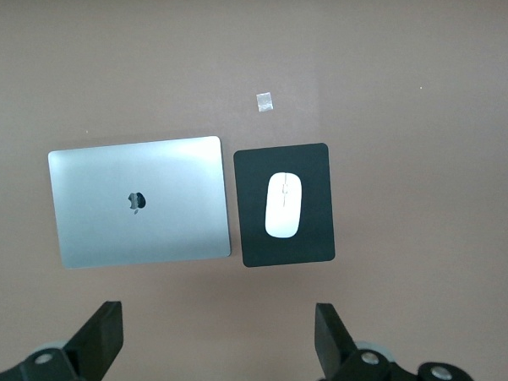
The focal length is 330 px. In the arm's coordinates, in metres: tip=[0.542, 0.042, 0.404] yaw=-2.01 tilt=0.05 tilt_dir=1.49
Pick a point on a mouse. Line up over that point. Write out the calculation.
Mouse: pixel (282, 205)
Spot straight below the gripper: (245, 198)
Error right in the picture ≈ 0.064 m
Error up in the picture ≈ -0.011 m
Picture right, in the arm's axes = (cos(yaw), sin(yaw)) = (cos(-2.01), sin(-2.01)) = (-0.425, -0.905)
Picture up, in the arm's axes = (-sin(yaw), cos(yaw)) = (0.905, -0.425)
Move = error right * picture right + error up * picture up = 0.064 * (-0.425, -0.905) + (-0.011) * (0.905, -0.425) = (-0.037, -0.053) m
New position = tip + move = (0.542, 0.042) + (-0.037, -0.053) = (0.505, -0.011) m
Length of the move = sqrt((-0.037)^2 + (-0.053)^2) = 0.065 m
Lined up to begin with (within 0.02 m)? 0.065 >= 0.02, so no
